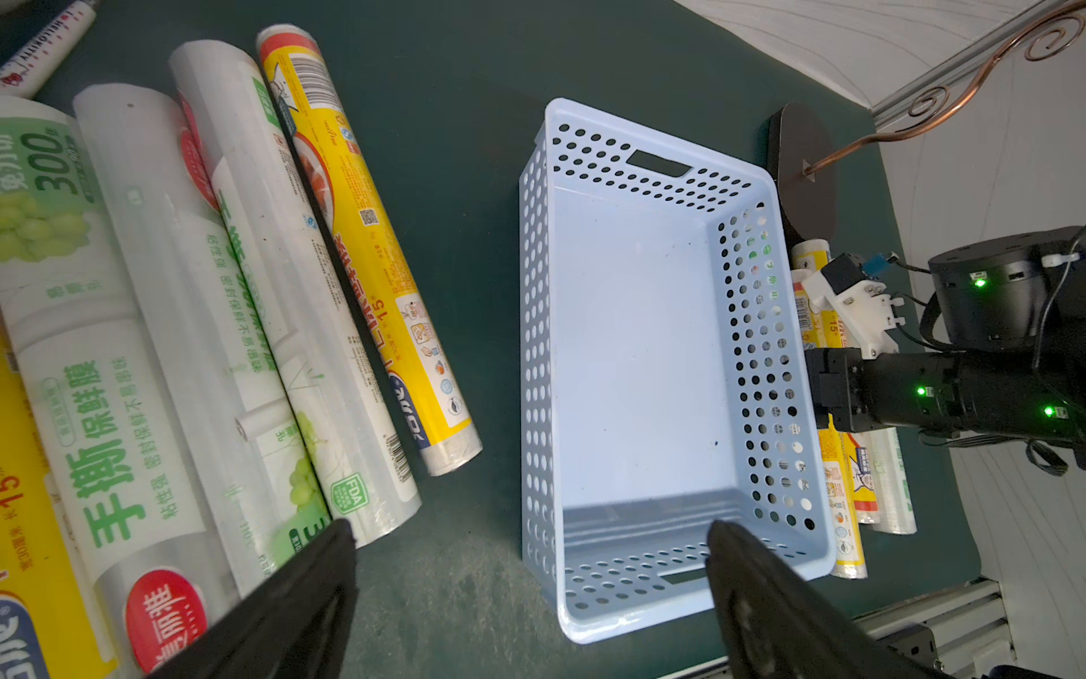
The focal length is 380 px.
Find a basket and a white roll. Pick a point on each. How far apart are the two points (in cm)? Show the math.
Basket: at (669, 432), depth ≈ 36.2 cm
White roll: at (352, 442), depth ≈ 21.7 cm
Gap across the image ≈ 23.3 cm
Depth gap = 36.2 - 21.7 = 14.5 cm
Distance = √(gap across the image² + depth gap²) = √(23.3² + 14.5²) = 27.4 cm
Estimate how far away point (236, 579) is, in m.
0.191
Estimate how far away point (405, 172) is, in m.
0.311
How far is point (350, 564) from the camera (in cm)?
9.3
